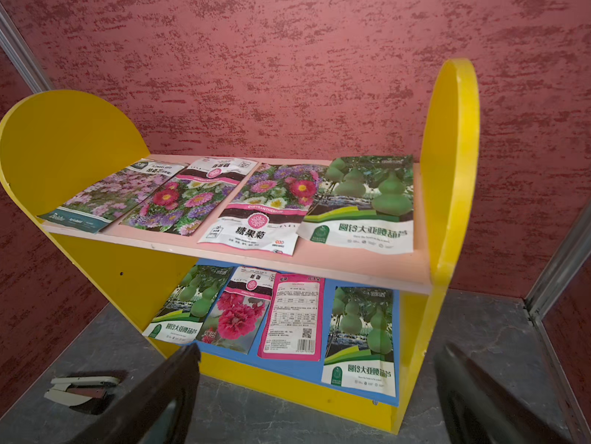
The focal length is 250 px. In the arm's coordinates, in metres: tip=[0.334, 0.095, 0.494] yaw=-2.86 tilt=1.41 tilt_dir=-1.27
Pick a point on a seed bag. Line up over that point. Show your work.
Seed bag: pixel (359, 215)
Going straight down, the gripper lands: below the picture
Offset right in the picture ≈ 0.044 m
Offset up in the picture ≈ 0.178 m
Picture right, in the arm's axes = (cos(yaw), sin(yaw)) = (cos(-2.86), sin(-2.86)) = (-0.961, -0.278)
Picture up, in the arm's axes = (-sin(yaw), cos(yaw)) = (0.278, -0.961)
Move = offset right × picture right + offset up × picture up = 0.044 × (-0.961, -0.278) + 0.178 × (0.278, -0.961) = (0.007, -0.183) m
New position = tip + move = (0.334, 0.095) + (0.007, -0.183) = (0.341, -0.088) m
Length of the move = √(0.007² + (-0.183)²) = 0.183 m
Lined up before moving (within 0.02 m)? 0.183 ≥ 0.02, so no
